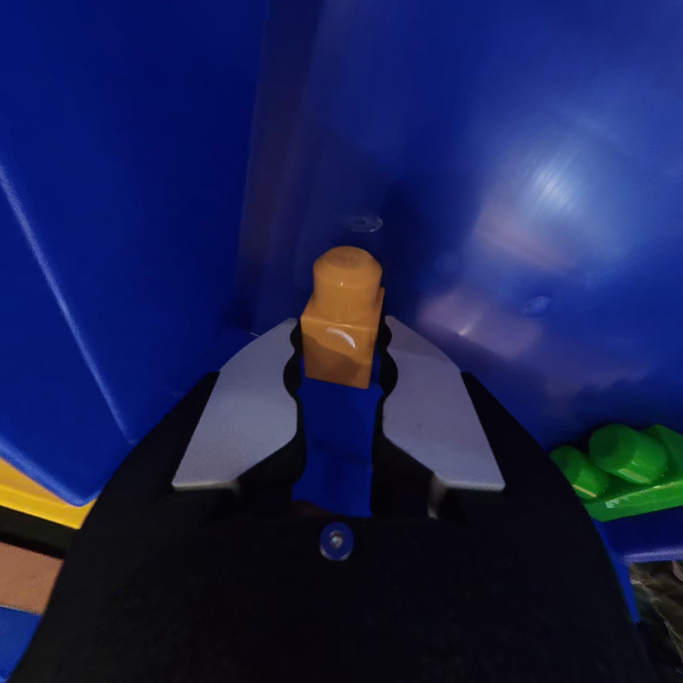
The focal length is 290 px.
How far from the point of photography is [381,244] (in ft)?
0.39

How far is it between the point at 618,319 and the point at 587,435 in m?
0.09

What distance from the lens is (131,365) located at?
0.10 meters

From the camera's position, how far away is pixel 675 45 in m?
0.07

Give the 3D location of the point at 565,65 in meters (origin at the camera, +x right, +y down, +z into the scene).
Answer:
(0.059, -0.073, 0.076)

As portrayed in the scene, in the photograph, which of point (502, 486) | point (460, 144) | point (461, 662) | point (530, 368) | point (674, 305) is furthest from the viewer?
point (530, 368)

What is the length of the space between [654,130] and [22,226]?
0.15 metres

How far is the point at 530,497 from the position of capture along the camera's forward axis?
59mm

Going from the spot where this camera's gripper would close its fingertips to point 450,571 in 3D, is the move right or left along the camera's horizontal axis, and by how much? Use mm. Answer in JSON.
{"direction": "right", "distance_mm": 18}

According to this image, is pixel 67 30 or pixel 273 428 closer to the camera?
pixel 67 30

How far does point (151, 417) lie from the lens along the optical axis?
12.7cm

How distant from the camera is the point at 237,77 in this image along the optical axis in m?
0.08

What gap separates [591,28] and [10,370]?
15.6 centimetres

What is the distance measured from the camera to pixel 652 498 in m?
0.15

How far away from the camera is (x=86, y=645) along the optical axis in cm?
3.8

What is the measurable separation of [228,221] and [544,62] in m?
0.11

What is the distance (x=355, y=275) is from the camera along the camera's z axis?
102 millimetres

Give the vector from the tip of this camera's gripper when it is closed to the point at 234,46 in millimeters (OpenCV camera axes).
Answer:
(-27, -69, -67)

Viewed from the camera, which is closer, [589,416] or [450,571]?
[450,571]

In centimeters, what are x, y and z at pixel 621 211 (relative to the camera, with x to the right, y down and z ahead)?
(9.3, -4.3, 9.5)

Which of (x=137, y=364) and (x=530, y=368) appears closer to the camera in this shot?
(x=137, y=364)

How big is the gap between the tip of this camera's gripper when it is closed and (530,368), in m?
0.10

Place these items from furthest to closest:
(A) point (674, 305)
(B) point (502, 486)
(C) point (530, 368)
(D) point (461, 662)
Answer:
(C) point (530, 368)
(A) point (674, 305)
(B) point (502, 486)
(D) point (461, 662)

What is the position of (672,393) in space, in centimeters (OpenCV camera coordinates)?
(16.3, 2.6, 14.1)

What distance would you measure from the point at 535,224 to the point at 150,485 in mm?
139

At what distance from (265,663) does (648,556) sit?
9.22 inches

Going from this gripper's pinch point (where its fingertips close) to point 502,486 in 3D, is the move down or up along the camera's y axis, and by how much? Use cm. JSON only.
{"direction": "down", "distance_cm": 4.0}
